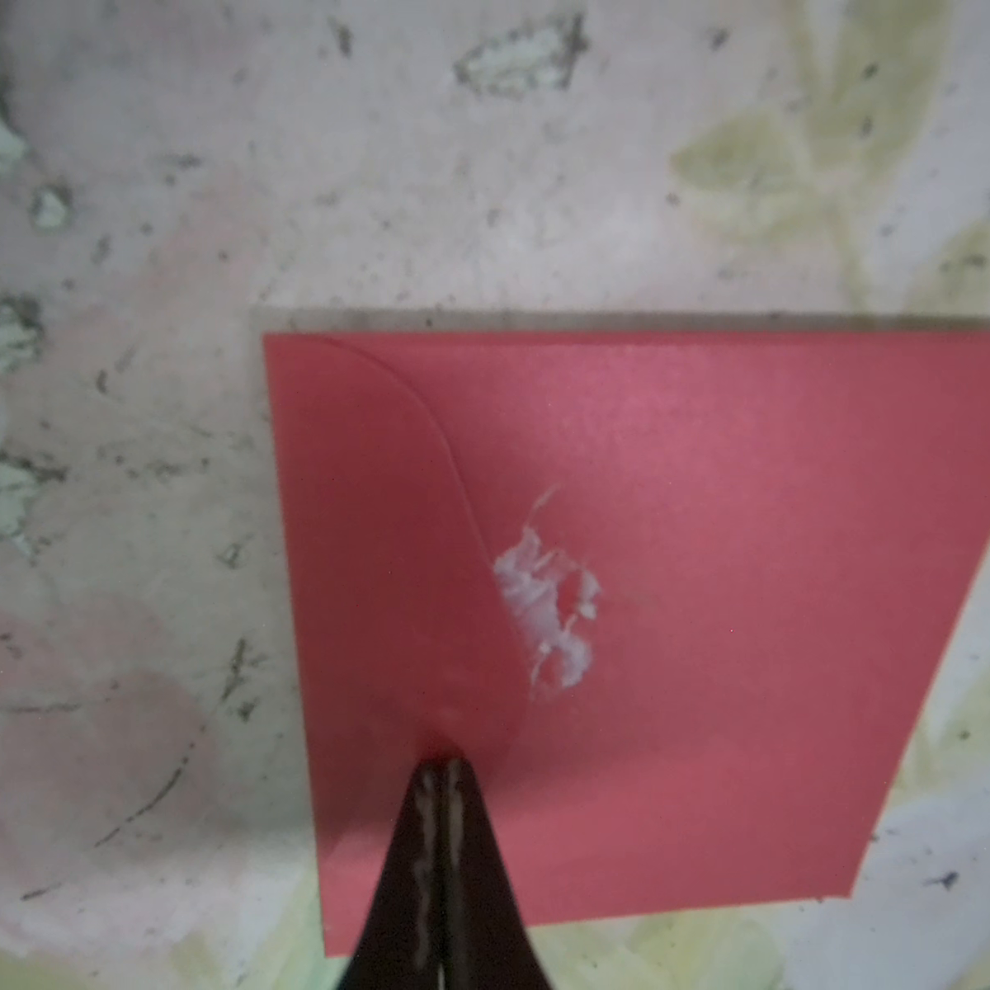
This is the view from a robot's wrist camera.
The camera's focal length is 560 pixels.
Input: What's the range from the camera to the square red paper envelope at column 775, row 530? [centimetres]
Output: about 8.4 centimetres
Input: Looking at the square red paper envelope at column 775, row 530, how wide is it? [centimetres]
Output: about 10.8 centimetres
